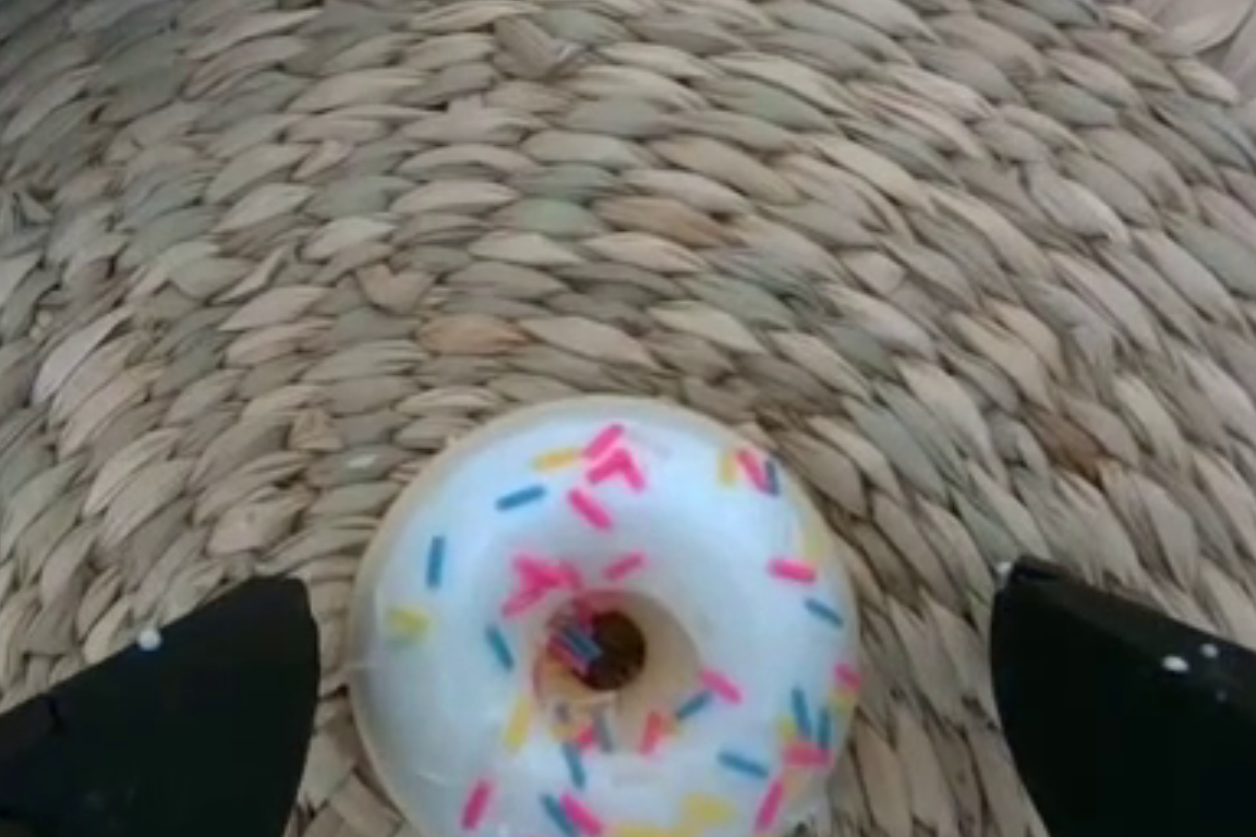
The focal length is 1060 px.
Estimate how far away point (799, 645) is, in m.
0.095
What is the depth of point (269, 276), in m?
0.121
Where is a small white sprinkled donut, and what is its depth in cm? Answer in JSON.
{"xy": [600, 606], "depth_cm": 9.9}
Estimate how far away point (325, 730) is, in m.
0.113
